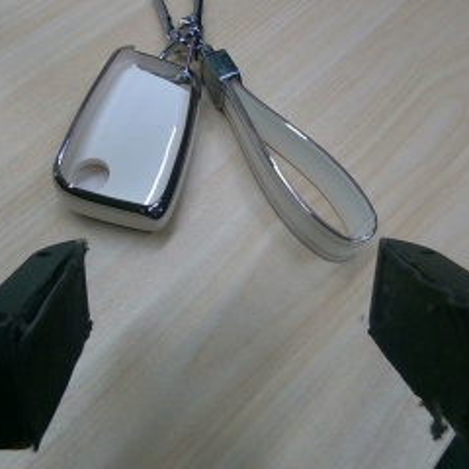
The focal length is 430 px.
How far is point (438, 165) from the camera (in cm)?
16.0
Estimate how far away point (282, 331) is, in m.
0.13
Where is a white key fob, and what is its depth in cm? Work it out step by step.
Position in the image: (120, 165)
Edges: (75, 120), (188, 157)
Span in the image = √((188 - 75)² + (157 - 120)²) = 119 px
True span ≈ 4.1 cm
Depth = focal length × true span / span in the image = 430 × 4.1 / 119 = 14.8 cm
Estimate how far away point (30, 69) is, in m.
0.17
